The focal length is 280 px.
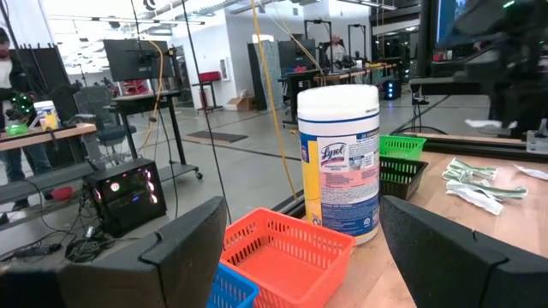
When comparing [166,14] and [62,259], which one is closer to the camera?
[62,259]

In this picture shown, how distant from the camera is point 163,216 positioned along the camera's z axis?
6.992 feet

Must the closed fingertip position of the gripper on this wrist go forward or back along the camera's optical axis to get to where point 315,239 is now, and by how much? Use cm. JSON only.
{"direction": "forward", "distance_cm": 23.1}

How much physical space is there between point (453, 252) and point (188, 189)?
2.63 m

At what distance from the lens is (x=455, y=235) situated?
0.230ft

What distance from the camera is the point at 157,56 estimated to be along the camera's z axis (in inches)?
91.55

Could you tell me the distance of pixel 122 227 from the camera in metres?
1.96

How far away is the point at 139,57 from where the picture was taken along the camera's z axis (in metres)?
2.20

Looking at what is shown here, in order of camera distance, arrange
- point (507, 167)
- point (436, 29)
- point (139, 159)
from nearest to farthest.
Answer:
point (507, 167)
point (436, 29)
point (139, 159)

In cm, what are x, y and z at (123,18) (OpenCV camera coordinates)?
(-255.3, -232.0, 458.9)

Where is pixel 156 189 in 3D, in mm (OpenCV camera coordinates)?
(-933, 253, 2147)

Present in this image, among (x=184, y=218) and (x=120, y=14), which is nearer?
(x=184, y=218)

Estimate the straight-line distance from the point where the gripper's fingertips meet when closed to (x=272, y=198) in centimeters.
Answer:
208.4

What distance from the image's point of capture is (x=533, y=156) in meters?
0.63

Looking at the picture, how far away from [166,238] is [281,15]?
572.9 cm

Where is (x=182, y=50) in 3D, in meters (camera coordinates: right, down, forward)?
(-1.828, -2.074, 5.392)

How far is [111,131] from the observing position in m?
2.70

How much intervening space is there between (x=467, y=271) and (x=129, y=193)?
7.370ft

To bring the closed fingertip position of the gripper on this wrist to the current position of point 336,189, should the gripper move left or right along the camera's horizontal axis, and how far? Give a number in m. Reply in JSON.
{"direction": "right", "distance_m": 0.067}

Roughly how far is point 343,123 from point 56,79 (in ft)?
11.86

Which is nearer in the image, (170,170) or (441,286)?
(441,286)

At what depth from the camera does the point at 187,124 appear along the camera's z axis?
521.3cm

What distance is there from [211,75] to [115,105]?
3.64 meters

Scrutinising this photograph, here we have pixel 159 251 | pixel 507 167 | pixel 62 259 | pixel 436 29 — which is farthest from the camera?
pixel 62 259

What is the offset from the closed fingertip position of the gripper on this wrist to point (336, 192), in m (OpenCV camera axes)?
(0.067, 0.026, 0.244)

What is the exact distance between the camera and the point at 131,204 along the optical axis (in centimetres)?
201.0

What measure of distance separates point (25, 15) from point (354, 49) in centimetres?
497.5
